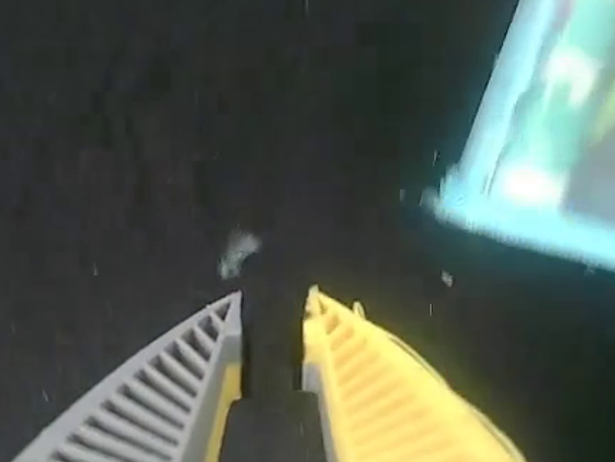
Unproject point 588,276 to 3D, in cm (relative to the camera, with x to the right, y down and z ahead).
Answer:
(8.1, 1.3, 18.7)

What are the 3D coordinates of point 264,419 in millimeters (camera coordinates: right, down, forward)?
(-13, 58, 203)

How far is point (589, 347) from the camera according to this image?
0.188 meters

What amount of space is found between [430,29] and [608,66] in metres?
0.050

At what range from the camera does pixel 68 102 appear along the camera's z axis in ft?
0.672

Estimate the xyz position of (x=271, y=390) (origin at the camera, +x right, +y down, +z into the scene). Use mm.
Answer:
(-11, 49, 202)

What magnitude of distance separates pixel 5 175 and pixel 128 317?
60 mm

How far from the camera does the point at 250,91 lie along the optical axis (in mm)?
197

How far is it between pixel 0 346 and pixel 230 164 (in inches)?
3.77

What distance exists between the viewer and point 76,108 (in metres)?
0.205

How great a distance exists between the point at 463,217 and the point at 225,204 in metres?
0.072

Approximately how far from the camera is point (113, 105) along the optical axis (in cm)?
20.3

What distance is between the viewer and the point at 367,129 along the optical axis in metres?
0.193

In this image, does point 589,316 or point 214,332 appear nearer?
point 214,332

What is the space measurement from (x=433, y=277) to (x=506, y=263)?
0.070ft

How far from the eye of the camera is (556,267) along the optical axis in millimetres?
188

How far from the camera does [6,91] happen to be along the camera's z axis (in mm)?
207

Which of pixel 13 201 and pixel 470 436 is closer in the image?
pixel 470 436

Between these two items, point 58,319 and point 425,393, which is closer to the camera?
point 425,393

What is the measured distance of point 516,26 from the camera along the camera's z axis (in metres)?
0.182
